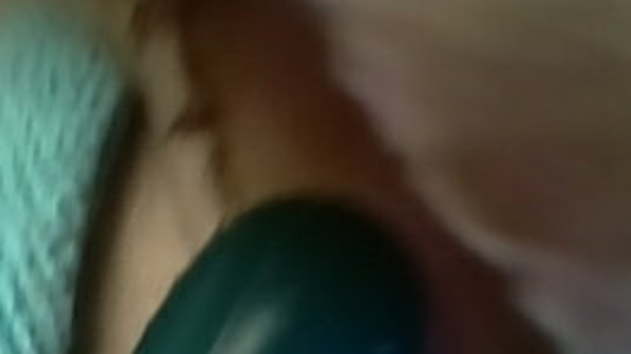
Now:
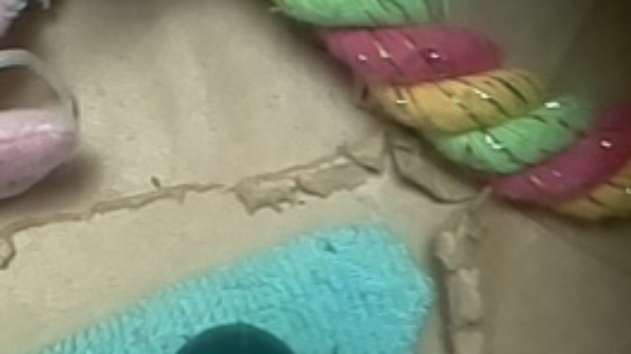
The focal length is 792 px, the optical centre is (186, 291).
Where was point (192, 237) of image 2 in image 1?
out of view
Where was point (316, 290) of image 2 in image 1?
out of view
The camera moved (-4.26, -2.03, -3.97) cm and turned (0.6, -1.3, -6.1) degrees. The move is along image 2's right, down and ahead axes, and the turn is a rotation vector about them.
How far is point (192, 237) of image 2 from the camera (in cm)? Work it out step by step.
Same point in image 1: out of view, so can't triangulate
Depth by eye ≈ 13.7 cm
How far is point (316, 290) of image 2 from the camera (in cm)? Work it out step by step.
Same point in image 1: out of view, so can't triangulate
Depth by eye ≈ 13.1 cm
